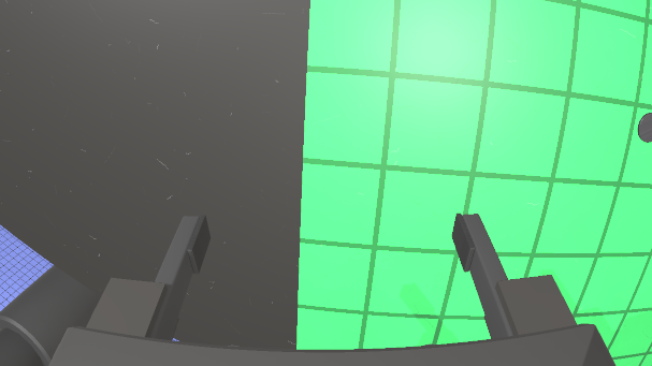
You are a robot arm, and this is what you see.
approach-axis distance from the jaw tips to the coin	92 mm
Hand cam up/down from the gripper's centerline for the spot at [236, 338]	Down
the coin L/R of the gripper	Right
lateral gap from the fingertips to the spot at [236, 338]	Left: 68 mm
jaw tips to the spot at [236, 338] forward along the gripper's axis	84 mm
